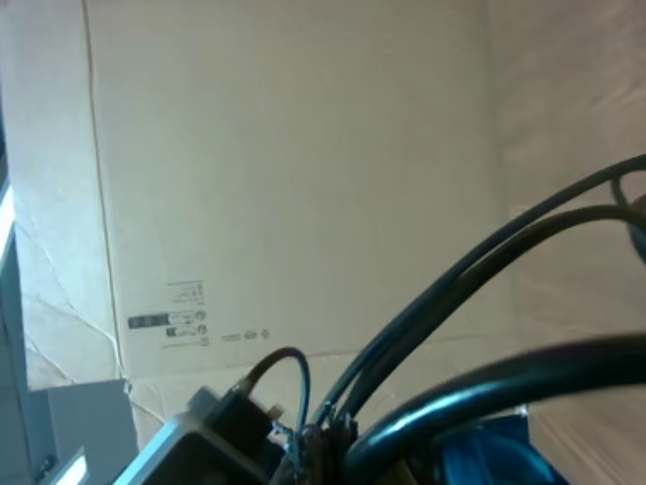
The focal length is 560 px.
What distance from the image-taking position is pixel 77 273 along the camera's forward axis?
961 mm

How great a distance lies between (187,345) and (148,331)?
0.070 meters

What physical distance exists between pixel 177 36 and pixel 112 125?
18.4 centimetres

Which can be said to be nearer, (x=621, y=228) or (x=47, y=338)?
(x=621, y=228)

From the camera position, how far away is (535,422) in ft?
3.002

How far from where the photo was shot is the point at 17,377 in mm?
3603

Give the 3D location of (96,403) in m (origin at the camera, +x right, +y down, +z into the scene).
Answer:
(-1.329, 0.954, 3.354)

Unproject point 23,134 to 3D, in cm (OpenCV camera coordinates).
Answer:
(-49.1, -17.7, 94.7)

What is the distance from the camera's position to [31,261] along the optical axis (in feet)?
3.140

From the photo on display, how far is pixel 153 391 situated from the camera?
977 millimetres

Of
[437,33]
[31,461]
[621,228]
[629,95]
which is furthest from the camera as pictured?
[31,461]

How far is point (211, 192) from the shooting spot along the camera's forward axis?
0.961m

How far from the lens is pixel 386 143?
37.68 inches

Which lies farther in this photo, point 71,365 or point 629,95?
point 71,365

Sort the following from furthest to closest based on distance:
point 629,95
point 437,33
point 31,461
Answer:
point 31,461, point 437,33, point 629,95

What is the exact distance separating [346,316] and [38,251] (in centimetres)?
53.0

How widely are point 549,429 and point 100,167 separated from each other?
0.851 m

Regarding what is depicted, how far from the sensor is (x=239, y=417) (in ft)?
0.677

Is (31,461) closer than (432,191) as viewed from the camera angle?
No

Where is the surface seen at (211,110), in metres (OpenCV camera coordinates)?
(-0.185, -0.222, 0.952)

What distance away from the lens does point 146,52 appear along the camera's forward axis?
37.15 inches

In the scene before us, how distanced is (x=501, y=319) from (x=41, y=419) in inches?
138.30

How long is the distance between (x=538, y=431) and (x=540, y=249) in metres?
0.323
